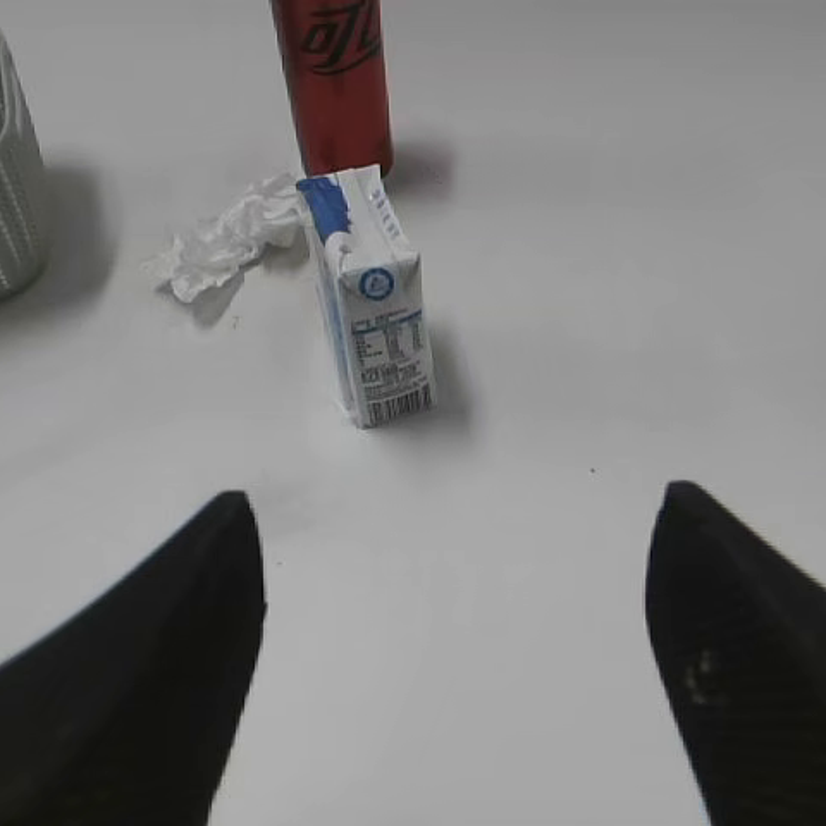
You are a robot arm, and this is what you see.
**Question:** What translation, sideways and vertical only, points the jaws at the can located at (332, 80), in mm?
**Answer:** Correction is 59 mm to the left and 33 mm up.

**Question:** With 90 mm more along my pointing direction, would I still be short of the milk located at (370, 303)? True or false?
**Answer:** true

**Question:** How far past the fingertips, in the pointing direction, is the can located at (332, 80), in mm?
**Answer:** The can located at (332, 80) is 372 mm ahead.

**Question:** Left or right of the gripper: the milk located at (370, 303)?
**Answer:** I'm going with left.

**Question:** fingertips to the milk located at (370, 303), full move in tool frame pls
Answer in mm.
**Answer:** Measured from the fingertips in the end effector's frame, the milk located at (370, 303) lies 31 mm to the left, 37 mm down and 219 mm forward.

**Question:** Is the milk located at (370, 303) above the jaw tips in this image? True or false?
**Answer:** True.

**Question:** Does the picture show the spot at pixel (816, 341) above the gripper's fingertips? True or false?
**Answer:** True.

